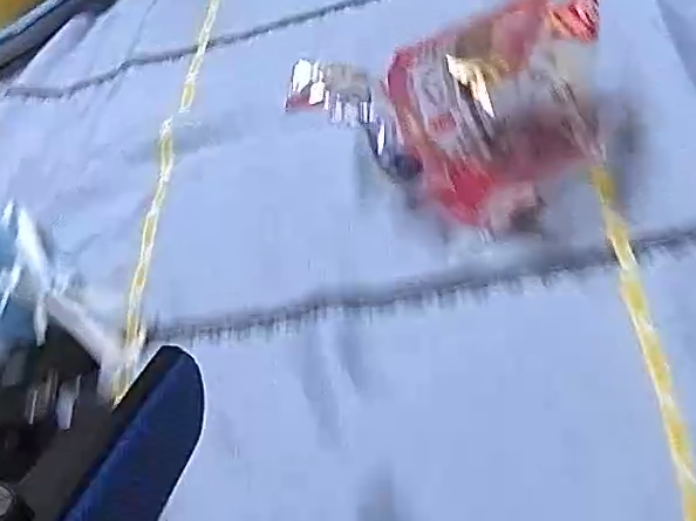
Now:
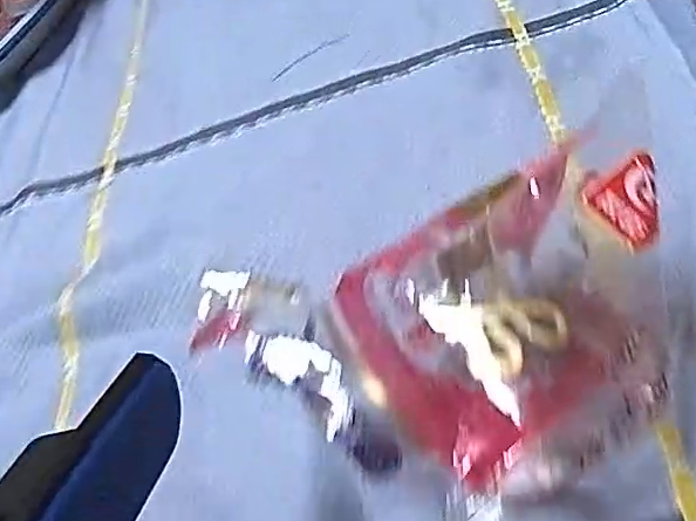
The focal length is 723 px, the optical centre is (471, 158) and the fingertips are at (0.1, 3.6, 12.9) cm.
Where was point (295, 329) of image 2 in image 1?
[361, 96]
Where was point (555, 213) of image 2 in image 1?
[536, 47]
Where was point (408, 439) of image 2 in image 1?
[423, 181]
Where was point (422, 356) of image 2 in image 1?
[439, 137]
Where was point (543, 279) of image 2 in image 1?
[527, 92]
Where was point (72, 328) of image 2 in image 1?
[169, 147]
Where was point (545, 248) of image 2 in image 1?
[530, 70]
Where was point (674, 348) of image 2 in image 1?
[613, 139]
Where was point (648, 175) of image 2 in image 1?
[593, 5]
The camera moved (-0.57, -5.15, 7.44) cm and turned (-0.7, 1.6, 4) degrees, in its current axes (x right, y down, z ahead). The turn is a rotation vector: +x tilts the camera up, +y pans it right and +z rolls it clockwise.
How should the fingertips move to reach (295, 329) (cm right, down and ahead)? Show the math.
Match in image 1: (361, 96)
Lens distortion: small
With the camera's turn undone = (361, 96) rotated by (0.7, -1.6, -4) degrees = (336, 95)
Shift in y = 95 - 329 = -234 px
Pixels from centre = 95 - 158 = -63 px
Depth = (focal length * move down - pixels from centre * move ahead) / shift = (723 * (-5.15) - (-63) * 7.44) / (-234) = (-3723.45 - (-468.72)) / (-234) = -3254.73 / (-234) = 13.9 cm
Right of the camera: about -3.5 cm
Down from the camera: about 3.4 cm
Offset = (right, down, depth) - fingertips = (-3.5, 3.4, 13.9) - (0.1, 3.6, 12.9) = (-3.6, -0.2, 1.0) cm
Would closing now pinch that exact spot? maybe
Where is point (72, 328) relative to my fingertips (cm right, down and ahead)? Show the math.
Match in image 1: (169, 147)
Lens distortion: too large to triangulate
Depth by eye: about 19.6 cm
Right of the camera: about -12.5 cm
Down from the camera: about 5.3 cm
Offset = (right, down, depth) - fingertips = (-12.5, 5.3, 19.6) - (0.1, 3.6, 12.9) = (-12.6, 1.7, 6.7) cm
Would closing now pinch that exact spot? no
